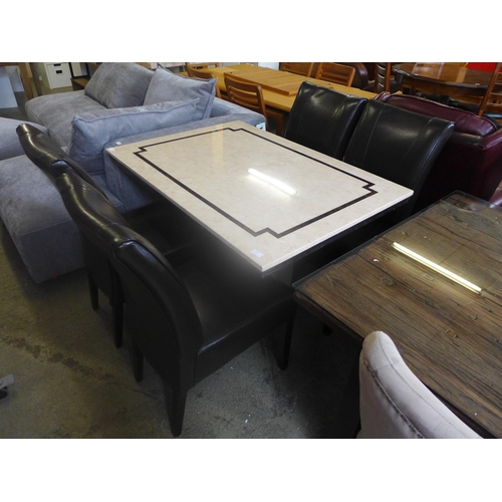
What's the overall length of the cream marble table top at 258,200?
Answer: The longest measurement of the cream marble table top at 258,200 is around 1.20 m.
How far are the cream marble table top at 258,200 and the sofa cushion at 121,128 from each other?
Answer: The sofa cushion at 121,128 lies at a distance from the cream marble table top at 258,200 of about 0.96 m.
